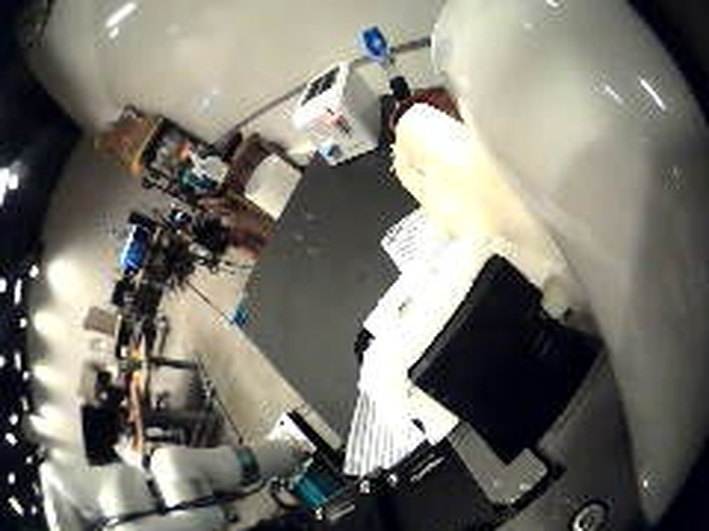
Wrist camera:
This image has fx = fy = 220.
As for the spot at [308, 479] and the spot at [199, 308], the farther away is the spot at [199, 308].
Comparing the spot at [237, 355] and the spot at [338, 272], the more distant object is the spot at [237, 355].
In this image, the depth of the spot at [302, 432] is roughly 435 mm.
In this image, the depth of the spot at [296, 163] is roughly 1460 mm.
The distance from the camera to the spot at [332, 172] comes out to 626 mm.
